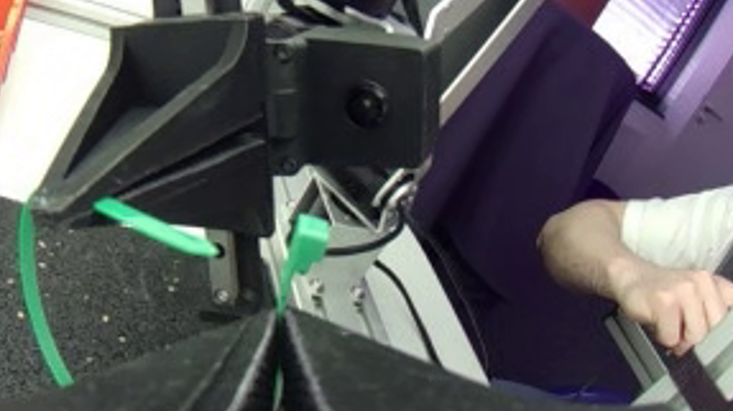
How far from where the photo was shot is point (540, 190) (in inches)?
43.06

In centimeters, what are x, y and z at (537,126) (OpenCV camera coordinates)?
(32.1, -14.2, 103.8)

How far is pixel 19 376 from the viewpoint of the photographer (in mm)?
291

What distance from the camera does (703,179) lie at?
3269 mm

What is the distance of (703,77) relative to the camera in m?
3.31

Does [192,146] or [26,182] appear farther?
[26,182]

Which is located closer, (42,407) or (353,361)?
(42,407)

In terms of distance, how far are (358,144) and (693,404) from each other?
0.17 metres

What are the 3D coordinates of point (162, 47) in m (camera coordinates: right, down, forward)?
(-0.063, -0.049, 0.167)

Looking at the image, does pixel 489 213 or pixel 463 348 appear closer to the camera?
pixel 463 348

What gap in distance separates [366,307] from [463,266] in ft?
2.43

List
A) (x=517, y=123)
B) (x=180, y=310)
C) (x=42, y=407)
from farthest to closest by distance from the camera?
(x=517, y=123), (x=180, y=310), (x=42, y=407)

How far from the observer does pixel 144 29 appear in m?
0.17

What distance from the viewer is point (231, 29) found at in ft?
0.53

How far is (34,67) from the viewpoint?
1.782 feet

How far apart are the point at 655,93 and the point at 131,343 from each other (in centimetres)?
409.7

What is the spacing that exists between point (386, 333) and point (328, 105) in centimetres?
33.1

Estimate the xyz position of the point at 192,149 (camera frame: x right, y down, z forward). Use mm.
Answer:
(-46, -15, 148)

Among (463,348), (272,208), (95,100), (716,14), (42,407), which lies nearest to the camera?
(42,407)

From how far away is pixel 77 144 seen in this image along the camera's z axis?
130mm

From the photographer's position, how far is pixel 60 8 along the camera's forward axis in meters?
0.64

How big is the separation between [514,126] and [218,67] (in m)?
0.95

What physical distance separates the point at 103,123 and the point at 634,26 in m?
3.89
